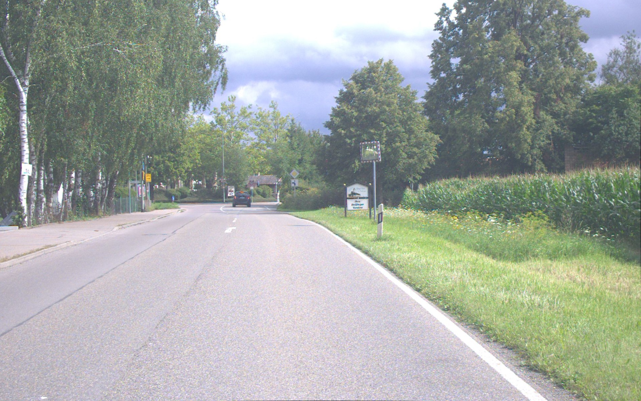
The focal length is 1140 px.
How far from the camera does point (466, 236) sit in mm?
30494

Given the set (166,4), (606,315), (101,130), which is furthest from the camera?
(166,4)

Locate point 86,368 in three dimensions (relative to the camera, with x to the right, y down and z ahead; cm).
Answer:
(-190, 140, 937)

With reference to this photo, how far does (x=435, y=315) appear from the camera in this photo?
42.7ft

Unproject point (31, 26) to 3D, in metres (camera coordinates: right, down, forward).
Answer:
(-9.23, -5.42, 36.77)

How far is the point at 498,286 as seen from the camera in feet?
50.8

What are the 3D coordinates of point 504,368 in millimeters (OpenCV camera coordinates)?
(1524, 1401, 9376)

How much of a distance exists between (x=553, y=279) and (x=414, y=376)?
9720mm

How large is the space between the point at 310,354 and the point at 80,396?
2488mm

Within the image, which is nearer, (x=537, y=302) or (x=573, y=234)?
(x=537, y=302)

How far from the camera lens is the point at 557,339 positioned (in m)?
10.5

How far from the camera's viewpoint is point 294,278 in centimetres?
1776

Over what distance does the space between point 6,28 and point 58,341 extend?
2811cm

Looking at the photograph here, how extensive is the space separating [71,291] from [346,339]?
5.86 m

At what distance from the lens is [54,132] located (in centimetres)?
3858

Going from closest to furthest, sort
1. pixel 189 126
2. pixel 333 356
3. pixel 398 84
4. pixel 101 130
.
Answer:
pixel 333 356, pixel 101 130, pixel 189 126, pixel 398 84

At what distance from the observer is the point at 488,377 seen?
8.87m

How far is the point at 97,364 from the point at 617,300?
7548 mm

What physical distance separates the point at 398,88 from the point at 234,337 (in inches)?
2679

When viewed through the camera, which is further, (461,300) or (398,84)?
(398,84)

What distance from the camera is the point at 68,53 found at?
120 ft

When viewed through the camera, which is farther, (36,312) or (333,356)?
(36,312)

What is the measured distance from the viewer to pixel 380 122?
3041 inches
